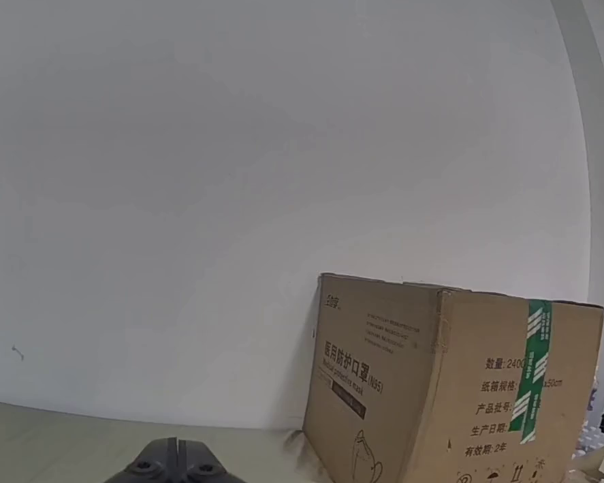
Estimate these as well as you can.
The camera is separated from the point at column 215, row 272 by 1110 mm.
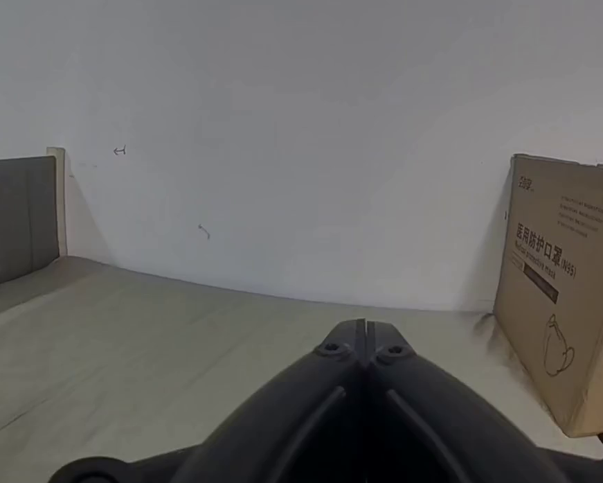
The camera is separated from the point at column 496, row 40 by 931 mm.
